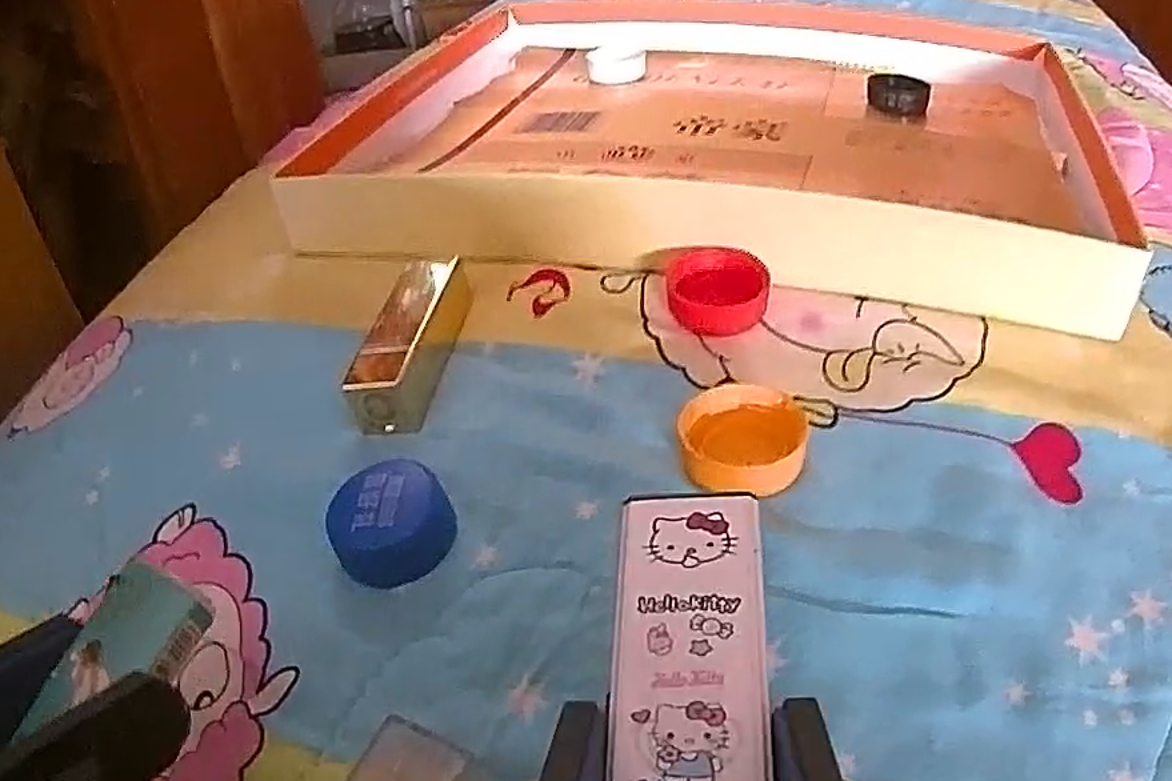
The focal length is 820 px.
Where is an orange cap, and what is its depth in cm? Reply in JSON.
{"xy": [742, 436], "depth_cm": 19.5}
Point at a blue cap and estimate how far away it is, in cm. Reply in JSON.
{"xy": [388, 523], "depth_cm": 17.4}
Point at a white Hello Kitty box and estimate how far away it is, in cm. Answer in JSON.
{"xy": [688, 717], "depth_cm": 12.0}
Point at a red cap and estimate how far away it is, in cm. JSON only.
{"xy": [716, 288], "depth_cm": 23.9}
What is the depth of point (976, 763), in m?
0.147
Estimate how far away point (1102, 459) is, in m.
0.198
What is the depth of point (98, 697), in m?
0.105
